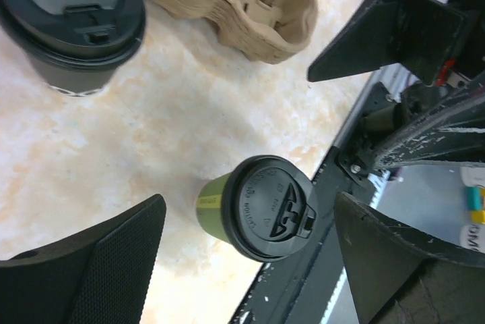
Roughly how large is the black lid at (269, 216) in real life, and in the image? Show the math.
Physical size ~ 8.6 cm
Endpoints: (269, 155), (269, 260)
Size in pixels = 260 - 155 = 105 px
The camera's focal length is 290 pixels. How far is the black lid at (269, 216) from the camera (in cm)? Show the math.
Distance from the camera = focal length * physical size / size in pixels = 290 * 8.6 / 105 = 23.8 cm
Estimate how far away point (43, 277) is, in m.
0.062
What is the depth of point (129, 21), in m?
0.193
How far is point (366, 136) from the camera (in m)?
0.472
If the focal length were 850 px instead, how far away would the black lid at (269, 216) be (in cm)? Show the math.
Distance from the camera = focal length * physical size / size in pixels = 850 * 8.6 / 105 = 69.6 cm
